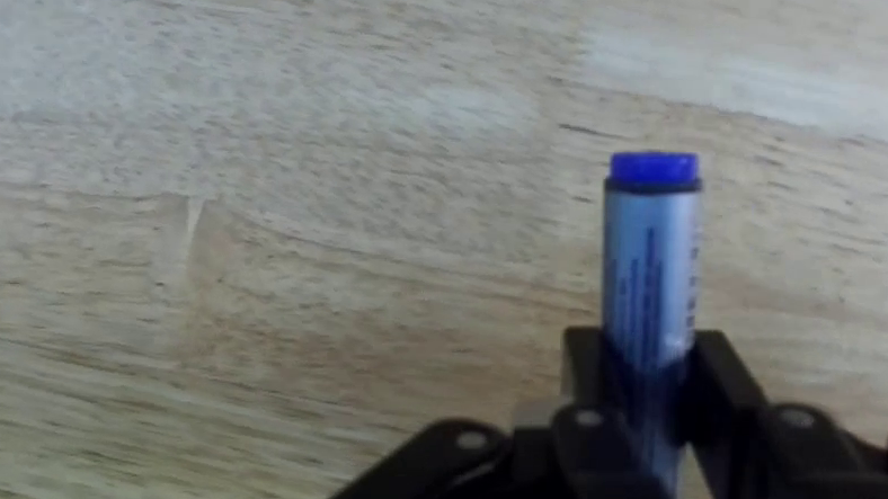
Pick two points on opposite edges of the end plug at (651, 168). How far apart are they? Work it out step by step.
Physical span ~ 1.7 cm
Edge pixels: (610, 168), (699, 168)
Apparent span = 699 - 610 = 89 px
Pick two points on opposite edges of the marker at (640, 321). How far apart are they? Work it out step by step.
Physical span ~ 1.8 cm
Edge pixels: (602, 319), (693, 324)
Apparent span = sqrt((693 - 602)**2 + (324 - 319)**2) = 91 px
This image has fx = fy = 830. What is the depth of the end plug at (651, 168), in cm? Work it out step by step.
Depth = focal length * physical span / apparent span = 830 * 1.7 / 89 = 15.9 cm
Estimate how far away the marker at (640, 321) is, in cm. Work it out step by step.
Depth = focal length * physical span / apparent span = 830 * 1.8 / 91 = 16.4 cm
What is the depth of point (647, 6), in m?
0.225
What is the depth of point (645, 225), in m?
0.154
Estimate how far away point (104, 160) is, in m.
0.235
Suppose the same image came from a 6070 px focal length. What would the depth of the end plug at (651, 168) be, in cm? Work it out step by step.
Depth = focal length * physical span / apparent span = 6070 * 1.7 / 89 = 115.9 cm
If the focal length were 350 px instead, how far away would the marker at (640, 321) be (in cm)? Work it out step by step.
Depth = focal length * physical span / apparent span = 350 * 1.8 / 91 = 6.9 cm
